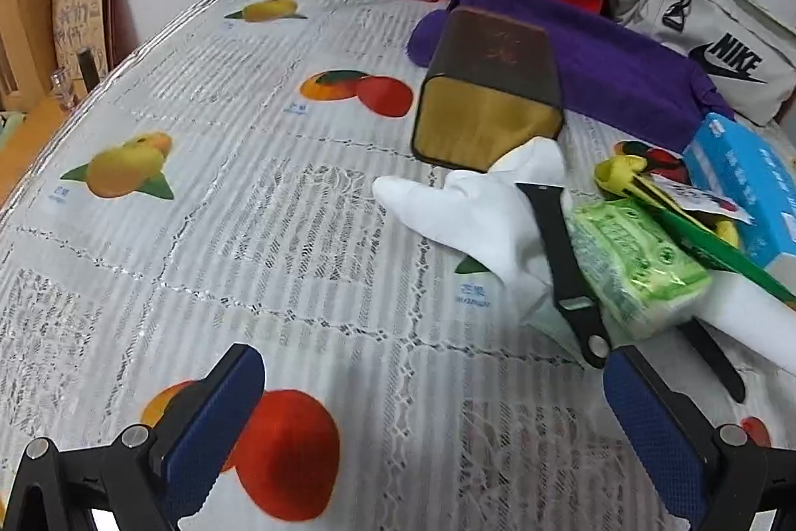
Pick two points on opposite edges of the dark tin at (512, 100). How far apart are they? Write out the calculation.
Physical size ~ 7.7 cm
Opposite edges: (424, 79), (564, 113)
Apparent size = sqrt((564 - 424)**2 + (113 - 79)**2) = 144 px
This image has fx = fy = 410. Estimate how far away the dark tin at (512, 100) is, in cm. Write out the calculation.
Distance = focal length * physical size / apparent size = 410 * 7.7 / 144 = 21.9 cm
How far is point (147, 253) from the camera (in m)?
0.169
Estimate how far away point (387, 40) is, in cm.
34.6
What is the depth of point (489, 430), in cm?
15.3
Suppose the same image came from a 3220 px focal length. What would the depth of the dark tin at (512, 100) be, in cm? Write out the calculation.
Distance = focal length * physical size / apparent size = 3220 * 7.7 / 144 = 172.2 cm
